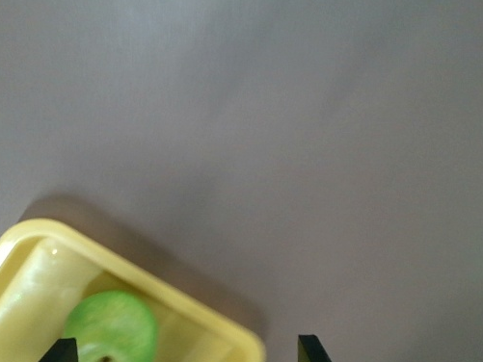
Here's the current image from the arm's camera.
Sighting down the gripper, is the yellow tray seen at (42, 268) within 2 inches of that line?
No.
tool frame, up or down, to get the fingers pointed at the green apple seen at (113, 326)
down
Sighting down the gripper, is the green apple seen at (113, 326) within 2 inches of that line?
No.
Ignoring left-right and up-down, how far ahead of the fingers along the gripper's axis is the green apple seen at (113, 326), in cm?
11.5
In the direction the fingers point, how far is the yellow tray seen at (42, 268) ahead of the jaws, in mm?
158
